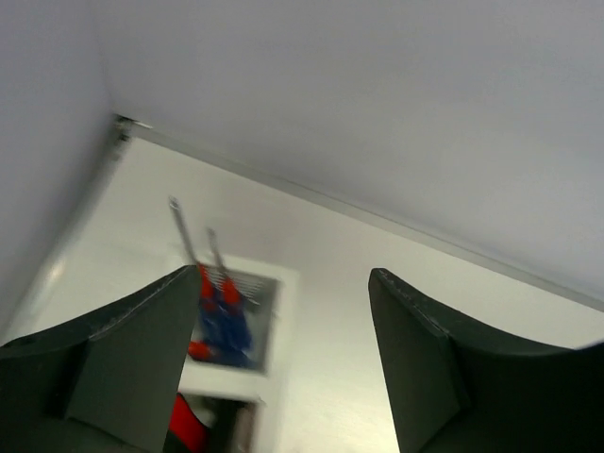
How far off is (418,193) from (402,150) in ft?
0.272

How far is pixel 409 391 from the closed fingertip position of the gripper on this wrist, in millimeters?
67

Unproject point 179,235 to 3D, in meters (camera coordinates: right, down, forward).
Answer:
(-0.136, 0.004, 0.422)

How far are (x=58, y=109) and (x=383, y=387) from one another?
18.09 inches

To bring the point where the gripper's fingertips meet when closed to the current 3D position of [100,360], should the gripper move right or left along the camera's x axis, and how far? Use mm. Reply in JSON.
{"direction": "left", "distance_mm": 36}

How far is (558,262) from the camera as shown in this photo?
0.530 metres

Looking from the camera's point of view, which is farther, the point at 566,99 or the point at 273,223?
the point at 273,223

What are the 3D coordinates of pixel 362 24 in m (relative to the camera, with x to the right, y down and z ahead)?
(0.049, -0.159, 0.279)

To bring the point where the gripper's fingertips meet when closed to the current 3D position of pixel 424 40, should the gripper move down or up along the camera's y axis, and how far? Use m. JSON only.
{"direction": "up", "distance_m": 0.163}

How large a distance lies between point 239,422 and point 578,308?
1.853 feet

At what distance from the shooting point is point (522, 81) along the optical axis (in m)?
0.291

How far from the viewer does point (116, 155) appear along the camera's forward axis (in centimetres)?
43.2

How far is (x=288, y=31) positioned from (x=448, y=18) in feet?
0.402

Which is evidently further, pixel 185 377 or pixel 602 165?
pixel 602 165

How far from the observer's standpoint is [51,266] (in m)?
0.373

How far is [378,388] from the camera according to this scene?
1.415 ft

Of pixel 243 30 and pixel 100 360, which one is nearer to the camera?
pixel 100 360

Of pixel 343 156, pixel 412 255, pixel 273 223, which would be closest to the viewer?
pixel 343 156

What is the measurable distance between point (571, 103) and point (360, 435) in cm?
38.2

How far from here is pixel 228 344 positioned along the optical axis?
0.294m

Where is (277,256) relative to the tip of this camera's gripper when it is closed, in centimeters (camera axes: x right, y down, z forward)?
(-1.9, 1.2, 30.1)

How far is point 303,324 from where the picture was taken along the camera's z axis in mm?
431

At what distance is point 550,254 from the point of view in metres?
0.514

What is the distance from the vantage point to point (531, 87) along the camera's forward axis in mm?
293

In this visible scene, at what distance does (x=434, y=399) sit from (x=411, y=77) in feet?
0.963

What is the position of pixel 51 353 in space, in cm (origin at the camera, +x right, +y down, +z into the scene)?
(-4.2, 2.1, 6.3)

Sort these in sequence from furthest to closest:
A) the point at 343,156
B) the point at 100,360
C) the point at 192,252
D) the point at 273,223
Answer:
the point at 273,223 > the point at 343,156 > the point at 192,252 > the point at 100,360
